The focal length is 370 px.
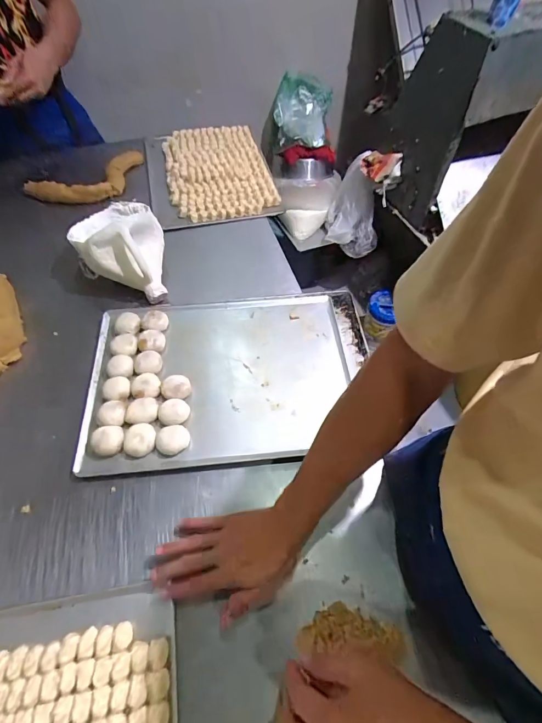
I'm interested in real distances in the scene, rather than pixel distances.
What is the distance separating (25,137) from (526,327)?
1398mm

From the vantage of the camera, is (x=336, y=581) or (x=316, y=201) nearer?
(x=336, y=581)

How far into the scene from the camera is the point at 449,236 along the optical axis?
0.992 feet

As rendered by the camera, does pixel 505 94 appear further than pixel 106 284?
Yes

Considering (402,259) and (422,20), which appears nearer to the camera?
(422,20)

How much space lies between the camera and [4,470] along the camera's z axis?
633 mm

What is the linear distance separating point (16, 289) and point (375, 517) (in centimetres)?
83.9

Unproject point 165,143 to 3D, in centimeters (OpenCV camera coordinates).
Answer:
(-32.5, -67.3, 114.9)

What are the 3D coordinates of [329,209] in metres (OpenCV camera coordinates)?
(0.254, -0.662, 1.617)

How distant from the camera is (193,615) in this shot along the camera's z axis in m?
0.50

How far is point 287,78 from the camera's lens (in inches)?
56.58

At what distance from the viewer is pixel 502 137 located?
1.22 metres

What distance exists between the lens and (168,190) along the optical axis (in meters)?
1.03

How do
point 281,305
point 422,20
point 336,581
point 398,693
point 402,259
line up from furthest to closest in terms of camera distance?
point 402,259 → point 422,20 → point 281,305 → point 336,581 → point 398,693

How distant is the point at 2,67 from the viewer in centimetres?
101.5

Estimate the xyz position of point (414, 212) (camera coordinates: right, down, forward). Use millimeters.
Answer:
(576, -600, 1492)

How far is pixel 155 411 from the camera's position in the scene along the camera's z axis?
640 millimetres

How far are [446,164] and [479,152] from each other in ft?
0.63

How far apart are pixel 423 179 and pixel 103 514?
146.8 centimetres

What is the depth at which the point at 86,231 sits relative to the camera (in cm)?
85.2

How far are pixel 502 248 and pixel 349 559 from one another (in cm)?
45.1

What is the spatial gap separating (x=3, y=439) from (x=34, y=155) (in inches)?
38.97

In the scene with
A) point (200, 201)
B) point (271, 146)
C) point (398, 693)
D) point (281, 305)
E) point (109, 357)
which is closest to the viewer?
point (398, 693)
